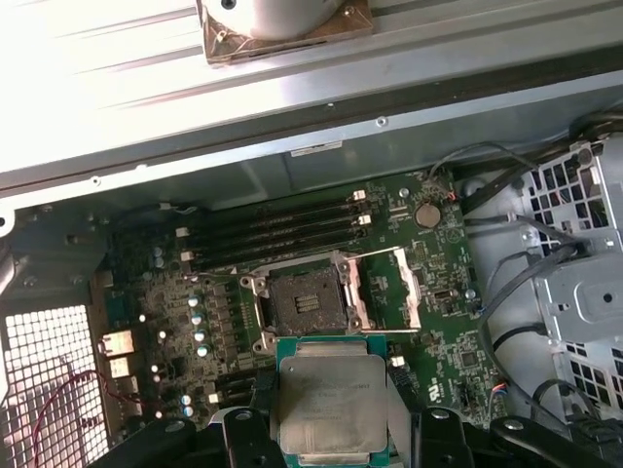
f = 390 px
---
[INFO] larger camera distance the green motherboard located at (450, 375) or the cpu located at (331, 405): the green motherboard
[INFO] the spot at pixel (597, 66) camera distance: 17.9 cm
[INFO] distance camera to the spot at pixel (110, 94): 36.5 cm
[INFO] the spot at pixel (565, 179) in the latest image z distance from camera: 28.1 cm
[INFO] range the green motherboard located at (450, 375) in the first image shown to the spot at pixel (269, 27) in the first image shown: 33.8 cm
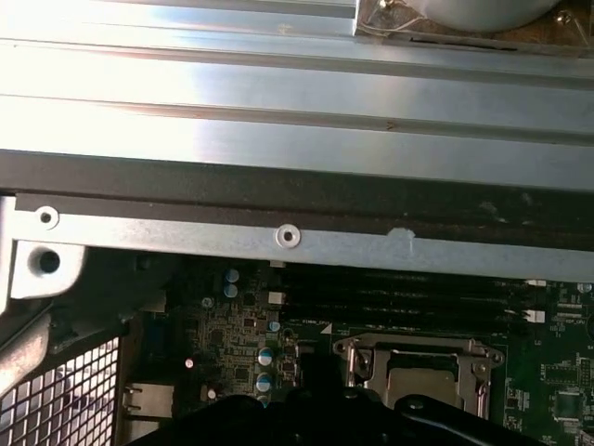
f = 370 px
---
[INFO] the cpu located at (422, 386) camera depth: 21.1 cm
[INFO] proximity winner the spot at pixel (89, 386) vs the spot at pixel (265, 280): the spot at pixel (89, 386)
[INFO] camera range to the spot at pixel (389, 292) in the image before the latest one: 32.2 cm
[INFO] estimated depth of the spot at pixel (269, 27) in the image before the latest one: 34.3 cm
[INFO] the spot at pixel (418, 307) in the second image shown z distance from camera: 22.0 cm
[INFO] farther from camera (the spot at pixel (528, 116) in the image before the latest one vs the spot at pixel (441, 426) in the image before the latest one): the spot at pixel (528, 116) in the image before the latest one
